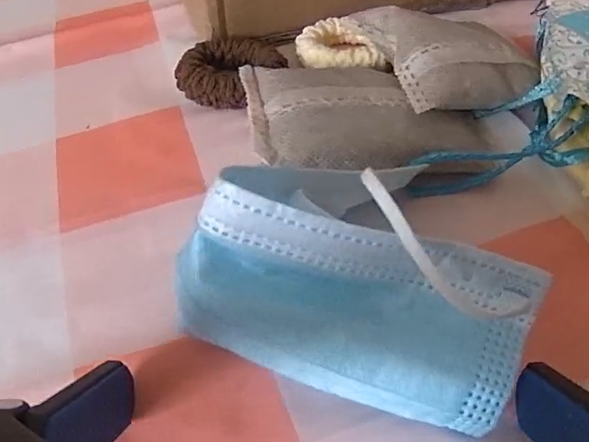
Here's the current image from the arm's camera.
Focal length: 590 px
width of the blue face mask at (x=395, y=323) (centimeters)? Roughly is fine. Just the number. 8
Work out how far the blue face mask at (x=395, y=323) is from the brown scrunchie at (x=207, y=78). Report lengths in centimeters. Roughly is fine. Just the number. 14
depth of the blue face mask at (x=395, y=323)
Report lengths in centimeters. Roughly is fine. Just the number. 13
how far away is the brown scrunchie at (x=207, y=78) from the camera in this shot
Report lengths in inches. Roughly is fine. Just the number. 9
